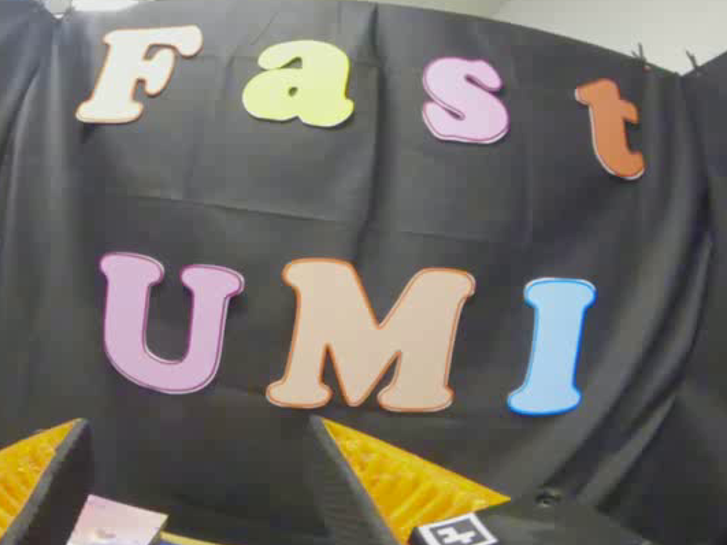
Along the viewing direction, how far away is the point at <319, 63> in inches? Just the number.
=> 31.6
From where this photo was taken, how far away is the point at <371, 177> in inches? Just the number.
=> 31.2
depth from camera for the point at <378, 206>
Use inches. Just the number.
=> 31.2
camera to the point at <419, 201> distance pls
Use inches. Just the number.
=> 31.3
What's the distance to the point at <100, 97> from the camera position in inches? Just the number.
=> 31.1
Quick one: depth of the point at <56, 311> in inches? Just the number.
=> 30.1
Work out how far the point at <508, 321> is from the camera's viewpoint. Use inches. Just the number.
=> 31.1
